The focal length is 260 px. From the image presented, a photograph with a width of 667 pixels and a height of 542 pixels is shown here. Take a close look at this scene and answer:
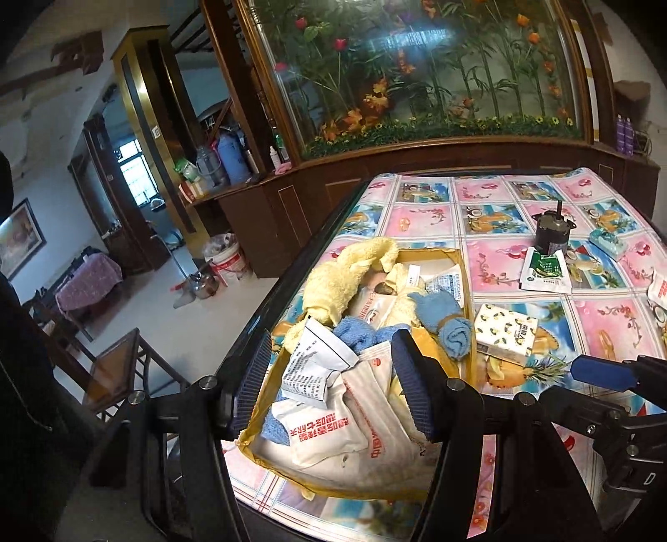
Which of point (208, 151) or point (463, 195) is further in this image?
point (208, 151)

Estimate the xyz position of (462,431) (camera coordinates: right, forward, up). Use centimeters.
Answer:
(3.6, 5.4, -4.3)

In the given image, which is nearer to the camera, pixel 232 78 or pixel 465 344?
pixel 465 344

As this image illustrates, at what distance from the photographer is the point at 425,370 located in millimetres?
83

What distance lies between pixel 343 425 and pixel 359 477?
49 mm

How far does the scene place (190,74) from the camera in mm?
2859

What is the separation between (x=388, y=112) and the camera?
116.2cm

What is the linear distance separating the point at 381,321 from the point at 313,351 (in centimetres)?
9.6

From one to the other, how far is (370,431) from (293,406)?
0.242 ft

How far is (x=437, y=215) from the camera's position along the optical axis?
0.479m

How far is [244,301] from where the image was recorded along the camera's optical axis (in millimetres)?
1781

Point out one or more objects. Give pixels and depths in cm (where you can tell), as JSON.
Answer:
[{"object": "rolled blue cloth", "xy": [452, 329], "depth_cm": 19.6}, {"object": "glass flower panel", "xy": [417, 62]}, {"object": "blue towel", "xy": [354, 329], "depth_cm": 24.9}, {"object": "yellow towel", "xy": [333, 284], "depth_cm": 27.9}]

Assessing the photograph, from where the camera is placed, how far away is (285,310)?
0.379m

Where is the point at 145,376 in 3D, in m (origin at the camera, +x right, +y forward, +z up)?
(-0.825, 0.858, -0.462)

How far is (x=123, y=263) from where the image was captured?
3.136 metres

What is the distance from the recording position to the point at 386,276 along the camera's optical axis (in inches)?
12.77

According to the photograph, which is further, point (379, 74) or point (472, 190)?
point (379, 74)

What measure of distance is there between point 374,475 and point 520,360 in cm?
17.2
